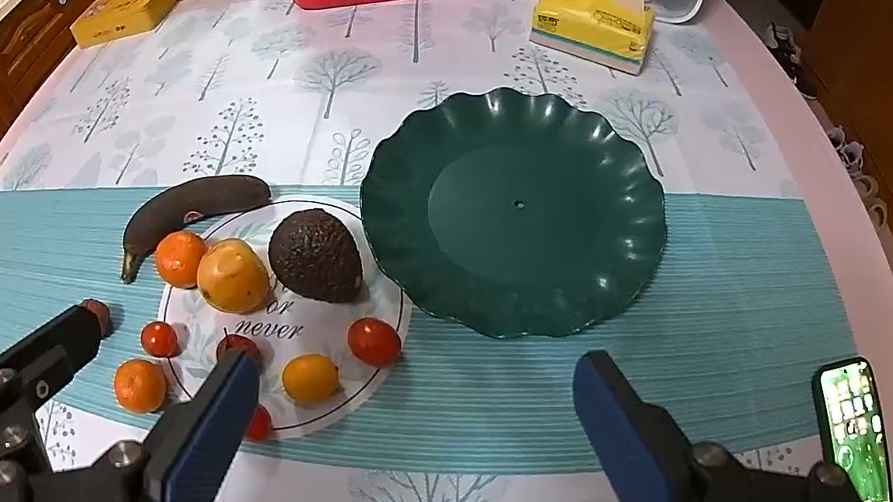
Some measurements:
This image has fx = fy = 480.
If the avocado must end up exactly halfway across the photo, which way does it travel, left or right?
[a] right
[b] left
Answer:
[a] right
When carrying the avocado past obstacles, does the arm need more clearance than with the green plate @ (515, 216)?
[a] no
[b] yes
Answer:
[a] no
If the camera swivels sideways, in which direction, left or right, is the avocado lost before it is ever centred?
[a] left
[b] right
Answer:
[b] right
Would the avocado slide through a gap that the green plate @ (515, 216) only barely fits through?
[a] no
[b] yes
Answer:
[b] yes
